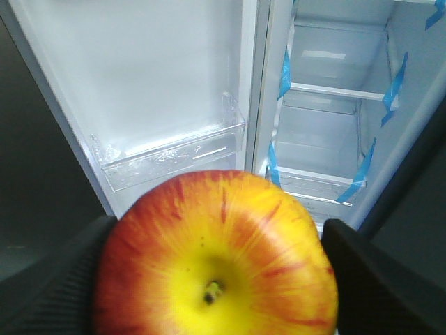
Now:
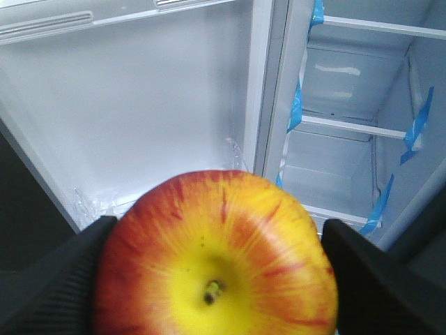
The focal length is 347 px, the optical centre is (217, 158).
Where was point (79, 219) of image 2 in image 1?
[95, 164]
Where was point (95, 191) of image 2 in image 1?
[108, 140]
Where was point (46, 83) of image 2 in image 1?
[71, 30]
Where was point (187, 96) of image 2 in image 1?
[189, 49]
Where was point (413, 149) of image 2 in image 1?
[391, 108]
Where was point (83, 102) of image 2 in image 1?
[101, 50]
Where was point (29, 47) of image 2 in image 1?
out of view
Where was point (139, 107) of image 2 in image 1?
[148, 58]
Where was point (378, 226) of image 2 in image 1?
[363, 186]
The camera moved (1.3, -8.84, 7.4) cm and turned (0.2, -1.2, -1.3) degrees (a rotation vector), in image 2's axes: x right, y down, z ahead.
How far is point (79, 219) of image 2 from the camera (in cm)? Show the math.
Same point in image 1: (95, 164)
Lens distortion: small
Corrected for the turn = (95, 164) rotated by (-0.2, 1.2, 1.3) degrees = (103, 162)
Shift in y = 162 − 219 = -57 px
Pixels from centre = 162 − 158 = 4 px
Depth = (focal length × move down − pixels from centre × move ahead) ÷ shift = (347 × (-8.84) − 4 × 7.4) ÷ (-57) = (-3067.48 − 29.6) ÷ (-57) = -3097.08 ÷ (-57) = 54.3 cm
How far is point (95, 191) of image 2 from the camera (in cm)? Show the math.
Same point in image 1: (108, 140)
Lens distortion: small
Corrected for the turn = (108, 140) rotated by (-0.2, 1.2, 1.3) degrees = (116, 139)
Shift in y = 139 − 191 = -52 px
Pixels from centre = 139 − 158 = -19 px
Depth = (focal length × move down − pixels from centre × move ahead) ÷ shift = (347 × (-8.84) − (-19) × 7.4) ÷ (-52) = (-3067.48 − (-140.6)) ÷ (-52) = -2926.88 ÷ (-52) = 56.3 cm
